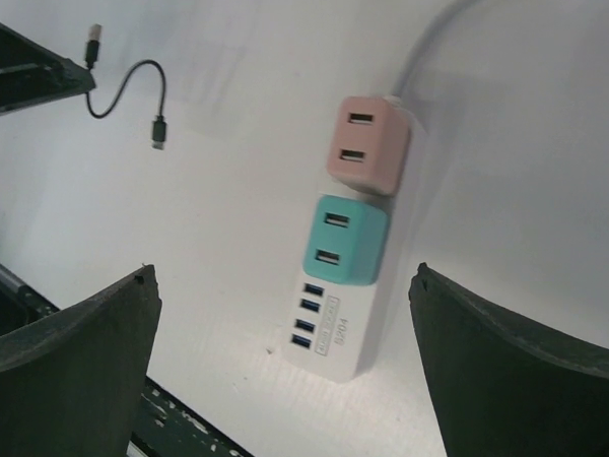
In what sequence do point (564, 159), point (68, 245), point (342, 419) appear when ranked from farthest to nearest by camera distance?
point (68, 245)
point (342, 419)
point (564, 159)

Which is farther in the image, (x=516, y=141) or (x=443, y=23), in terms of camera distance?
(x=443, y=23)

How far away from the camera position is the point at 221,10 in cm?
35.3

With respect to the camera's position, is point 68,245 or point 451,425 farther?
point 68,245

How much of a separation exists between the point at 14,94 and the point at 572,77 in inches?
13.16

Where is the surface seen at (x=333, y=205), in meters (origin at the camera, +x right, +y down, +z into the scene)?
(0.014, -0.011, 0.209)

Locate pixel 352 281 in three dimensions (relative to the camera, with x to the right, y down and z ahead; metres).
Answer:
(0.022, 0.025, 0.208)

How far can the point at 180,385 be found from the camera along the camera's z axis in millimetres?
329

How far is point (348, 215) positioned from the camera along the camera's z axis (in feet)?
0.67

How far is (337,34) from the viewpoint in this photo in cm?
30.4

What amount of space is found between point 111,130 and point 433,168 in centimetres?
29.3

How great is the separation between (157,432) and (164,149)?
0.738 feet

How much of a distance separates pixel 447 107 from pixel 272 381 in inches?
8.21

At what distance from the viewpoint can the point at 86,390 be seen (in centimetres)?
9.2

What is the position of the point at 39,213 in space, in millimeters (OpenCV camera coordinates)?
(-269, -15, 431)

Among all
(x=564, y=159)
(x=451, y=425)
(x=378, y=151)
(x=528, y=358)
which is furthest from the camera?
(x=564, y=159)

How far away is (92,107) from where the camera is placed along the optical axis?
1.353 ft

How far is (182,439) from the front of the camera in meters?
0.32

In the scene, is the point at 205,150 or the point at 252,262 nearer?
the point at 252,262

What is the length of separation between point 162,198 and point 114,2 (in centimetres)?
21.6

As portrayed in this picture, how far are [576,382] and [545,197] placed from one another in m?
0.20

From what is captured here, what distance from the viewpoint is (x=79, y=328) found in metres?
0.09

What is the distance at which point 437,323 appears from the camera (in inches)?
4.87
